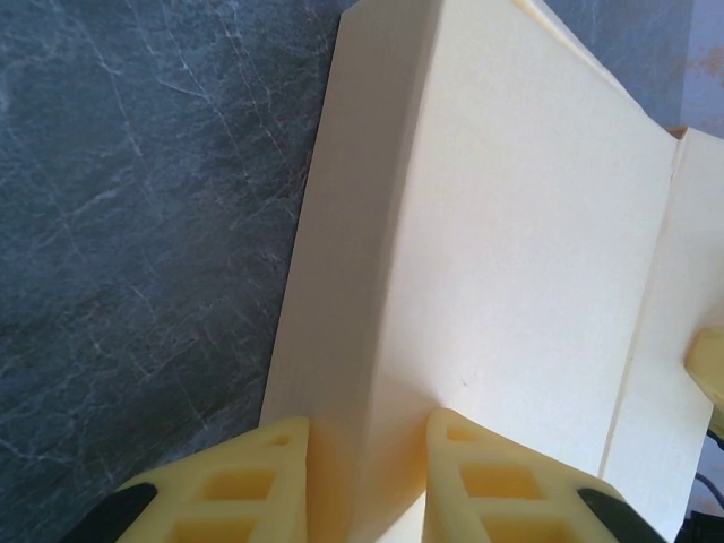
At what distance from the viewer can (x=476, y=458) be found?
0.07m

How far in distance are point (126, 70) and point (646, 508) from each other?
0.653 ft

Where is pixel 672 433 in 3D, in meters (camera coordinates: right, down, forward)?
(0.110, 0.056, 0.154)

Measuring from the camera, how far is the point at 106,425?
0.08 meters

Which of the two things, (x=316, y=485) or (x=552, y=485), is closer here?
(x=552, y=485)

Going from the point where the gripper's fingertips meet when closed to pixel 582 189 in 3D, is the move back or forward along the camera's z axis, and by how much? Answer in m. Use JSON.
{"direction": "forward", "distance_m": 0.020}

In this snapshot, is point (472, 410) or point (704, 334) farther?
point (704, 334)

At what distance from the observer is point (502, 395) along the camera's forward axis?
0.11 meters

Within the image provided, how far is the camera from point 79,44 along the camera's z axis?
0.07m

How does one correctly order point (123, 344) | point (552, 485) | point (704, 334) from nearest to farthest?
point (552, 485)
point (123, 344)
point (704, 334)

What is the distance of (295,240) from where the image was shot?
0.360 ft

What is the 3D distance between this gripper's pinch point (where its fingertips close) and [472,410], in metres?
0.03

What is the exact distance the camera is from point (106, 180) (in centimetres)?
7.9

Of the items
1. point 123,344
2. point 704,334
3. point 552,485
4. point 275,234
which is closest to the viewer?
point 552,485

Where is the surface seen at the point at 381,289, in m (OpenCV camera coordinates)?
(0.005, 0.003, 0.083)

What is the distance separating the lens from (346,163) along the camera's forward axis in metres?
0.10

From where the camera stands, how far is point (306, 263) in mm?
105

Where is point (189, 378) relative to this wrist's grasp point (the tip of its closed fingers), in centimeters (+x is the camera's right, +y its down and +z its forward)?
(-3.7, -1.2, 0.2)

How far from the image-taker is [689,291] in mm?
145

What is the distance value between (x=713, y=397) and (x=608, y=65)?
22.6 centimetres

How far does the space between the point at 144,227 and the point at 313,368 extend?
44 mm

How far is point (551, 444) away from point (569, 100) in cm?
9.0

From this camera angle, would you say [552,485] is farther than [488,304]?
No

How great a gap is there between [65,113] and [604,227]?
0.414 ft

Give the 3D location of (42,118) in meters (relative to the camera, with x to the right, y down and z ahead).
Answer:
(-0.050, -0.025, 0.070)

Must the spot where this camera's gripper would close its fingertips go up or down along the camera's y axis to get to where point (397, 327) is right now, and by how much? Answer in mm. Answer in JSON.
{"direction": "up", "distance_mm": 24}
